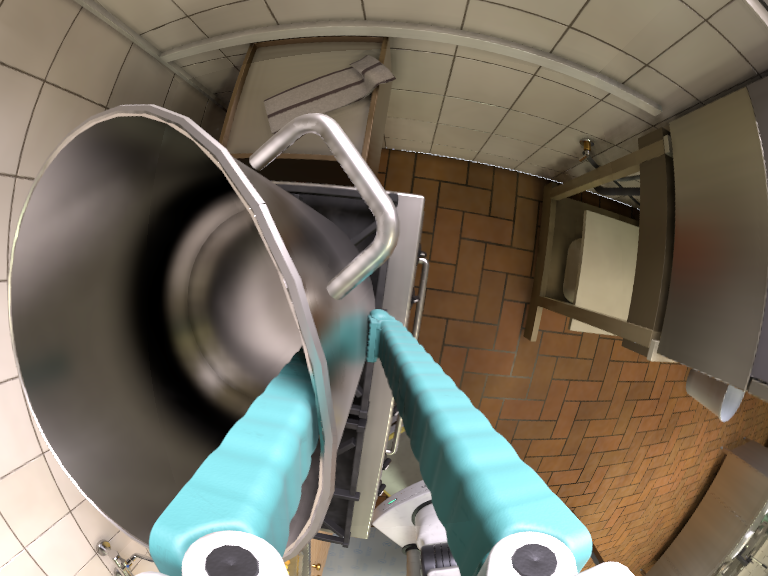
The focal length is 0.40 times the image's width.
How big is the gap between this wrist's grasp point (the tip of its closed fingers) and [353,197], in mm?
237

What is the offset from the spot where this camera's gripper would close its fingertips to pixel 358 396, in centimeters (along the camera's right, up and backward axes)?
(-2.0, -13.0, -16.9)

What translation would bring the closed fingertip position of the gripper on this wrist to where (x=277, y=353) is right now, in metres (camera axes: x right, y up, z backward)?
(-0.136, -0.051, -0.122)

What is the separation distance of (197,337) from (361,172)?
0.442 meters

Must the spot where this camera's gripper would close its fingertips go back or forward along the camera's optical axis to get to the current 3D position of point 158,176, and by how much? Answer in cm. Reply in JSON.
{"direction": "back", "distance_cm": 8.8}

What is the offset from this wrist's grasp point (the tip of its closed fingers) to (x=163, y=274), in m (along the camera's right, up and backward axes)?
(-0.290, 0.064, -0.051)

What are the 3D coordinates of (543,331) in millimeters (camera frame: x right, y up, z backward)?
(773, -211, -1325)

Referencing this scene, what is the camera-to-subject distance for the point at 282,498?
0.205 feet

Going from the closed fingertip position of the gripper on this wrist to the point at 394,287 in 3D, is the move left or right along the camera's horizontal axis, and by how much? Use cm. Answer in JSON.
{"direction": "right", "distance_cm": 3.8}

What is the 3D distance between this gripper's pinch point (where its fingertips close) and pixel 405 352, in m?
0.117

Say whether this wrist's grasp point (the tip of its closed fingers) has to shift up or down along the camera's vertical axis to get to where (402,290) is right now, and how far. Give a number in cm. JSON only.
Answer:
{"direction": "up", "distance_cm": 4.1}

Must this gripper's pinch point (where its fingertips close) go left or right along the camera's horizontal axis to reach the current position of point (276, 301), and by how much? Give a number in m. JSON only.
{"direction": "left", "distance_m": 0.133}

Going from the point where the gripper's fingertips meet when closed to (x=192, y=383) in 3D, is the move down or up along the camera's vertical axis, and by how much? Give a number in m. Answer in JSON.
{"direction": "down", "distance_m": 0.094}

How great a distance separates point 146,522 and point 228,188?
35.0 centimetres

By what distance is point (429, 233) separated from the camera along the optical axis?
1316 millimetres

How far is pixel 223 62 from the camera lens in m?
0.602

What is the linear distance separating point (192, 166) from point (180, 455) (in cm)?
30.0

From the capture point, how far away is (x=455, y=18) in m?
0.420

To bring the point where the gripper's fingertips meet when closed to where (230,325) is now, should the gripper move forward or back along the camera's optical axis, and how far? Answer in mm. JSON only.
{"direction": "forward", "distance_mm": 122}

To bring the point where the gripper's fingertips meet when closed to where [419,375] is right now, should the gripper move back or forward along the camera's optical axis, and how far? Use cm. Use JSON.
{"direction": "back", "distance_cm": 15.1}
